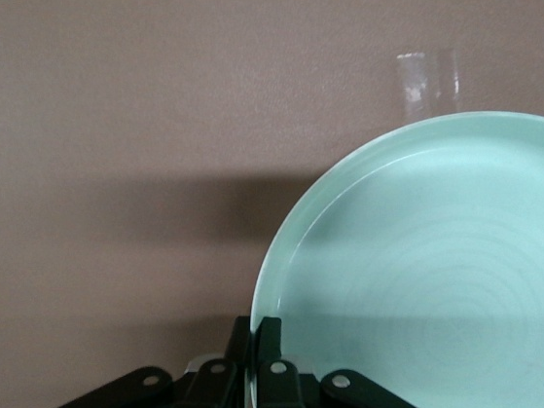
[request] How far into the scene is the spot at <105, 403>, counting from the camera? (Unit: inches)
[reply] The spot at <105, 403> sits about 4.0 inches away.
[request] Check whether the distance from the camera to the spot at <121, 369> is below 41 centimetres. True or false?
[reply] true
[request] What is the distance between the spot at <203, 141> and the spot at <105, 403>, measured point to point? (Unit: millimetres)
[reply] Roughly 97 millimetres in a straight line.
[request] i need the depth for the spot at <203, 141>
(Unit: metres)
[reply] That's 0.156 metres.
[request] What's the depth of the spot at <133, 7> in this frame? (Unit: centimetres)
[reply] The spot at <133, 7> sits about 14.9 centimetres away.
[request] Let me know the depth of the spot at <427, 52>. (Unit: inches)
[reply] 5.6 inches from the camera.
